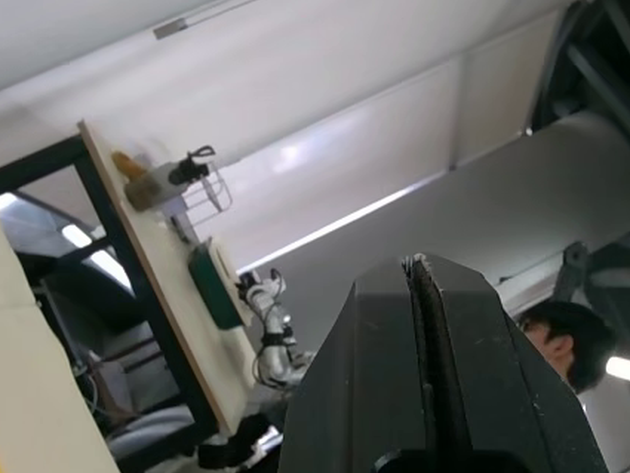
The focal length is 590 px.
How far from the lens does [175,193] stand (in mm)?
1470

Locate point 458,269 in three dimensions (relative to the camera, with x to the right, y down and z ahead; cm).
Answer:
(2.1, 0.5, 8.6)

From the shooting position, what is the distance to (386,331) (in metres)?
0.072

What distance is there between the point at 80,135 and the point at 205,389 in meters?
0.623

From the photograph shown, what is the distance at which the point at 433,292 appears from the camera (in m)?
0.079

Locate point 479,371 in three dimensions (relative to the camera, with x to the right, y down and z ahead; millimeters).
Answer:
(19, 15, 65)

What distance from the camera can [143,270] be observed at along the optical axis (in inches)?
50.85

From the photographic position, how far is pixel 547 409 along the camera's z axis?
0.062m

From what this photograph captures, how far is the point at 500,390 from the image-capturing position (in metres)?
0.063

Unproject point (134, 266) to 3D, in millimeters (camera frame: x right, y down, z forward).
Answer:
(-395, 64, 1291)

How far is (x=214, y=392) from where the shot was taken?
4.251 feet

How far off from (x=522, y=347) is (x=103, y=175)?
132.9cm

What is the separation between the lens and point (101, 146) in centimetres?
137.8

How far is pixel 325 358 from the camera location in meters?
0.074
